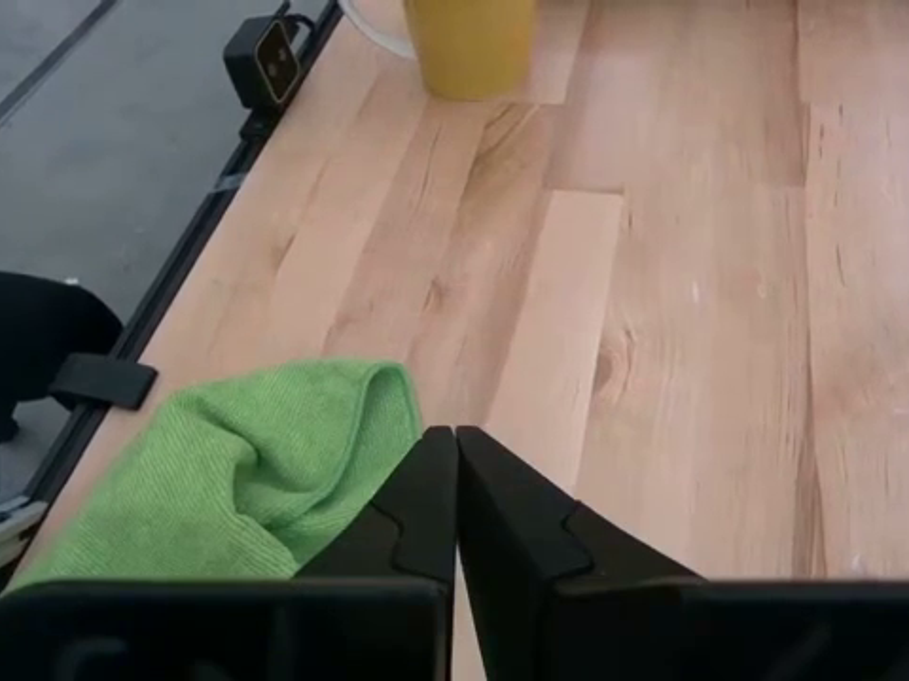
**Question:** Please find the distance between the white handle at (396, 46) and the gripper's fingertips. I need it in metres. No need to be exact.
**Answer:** Looks like 0.41 metres.

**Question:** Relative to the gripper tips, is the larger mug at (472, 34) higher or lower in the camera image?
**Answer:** The larger mug at (472, 34) is higher in the camera image.

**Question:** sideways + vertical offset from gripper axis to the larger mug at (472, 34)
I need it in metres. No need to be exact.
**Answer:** Shift 0.03 metres right and 0.10 metres up.

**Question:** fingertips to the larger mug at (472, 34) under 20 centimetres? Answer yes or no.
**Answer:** no

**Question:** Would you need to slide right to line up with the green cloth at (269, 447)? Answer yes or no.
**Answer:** no

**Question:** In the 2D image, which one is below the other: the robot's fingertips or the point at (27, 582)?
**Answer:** In the 2D image, the point at (27, 582) is below the robot's fingertips.

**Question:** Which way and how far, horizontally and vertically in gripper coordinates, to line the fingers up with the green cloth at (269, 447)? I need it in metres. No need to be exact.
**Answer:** You'd move 0.07 metres left and 0.08 metres down.

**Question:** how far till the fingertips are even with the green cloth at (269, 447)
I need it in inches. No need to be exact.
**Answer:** Estimated 6 inches.

